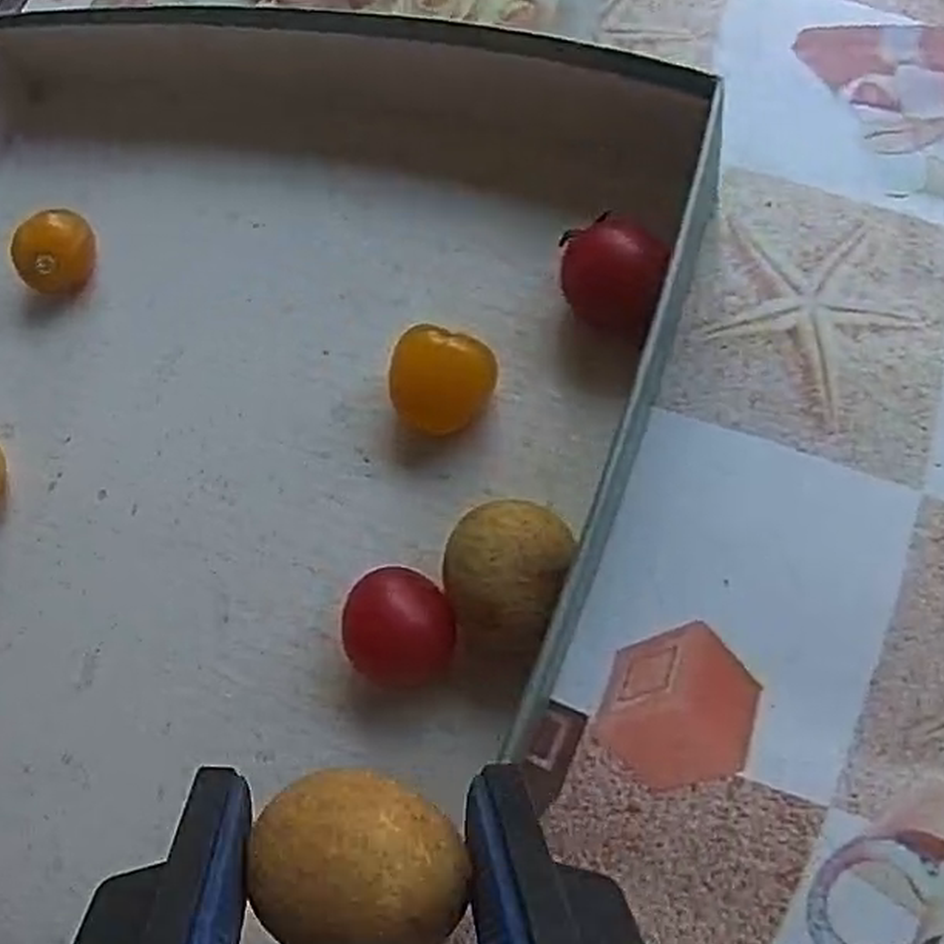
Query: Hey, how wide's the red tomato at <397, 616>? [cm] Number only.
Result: 2
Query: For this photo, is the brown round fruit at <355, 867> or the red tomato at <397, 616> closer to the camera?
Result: brown round fruit
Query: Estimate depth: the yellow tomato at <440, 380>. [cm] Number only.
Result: 18
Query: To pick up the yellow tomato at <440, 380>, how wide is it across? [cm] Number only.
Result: 2
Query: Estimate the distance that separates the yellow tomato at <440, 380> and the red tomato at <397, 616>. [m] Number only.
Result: 0.05
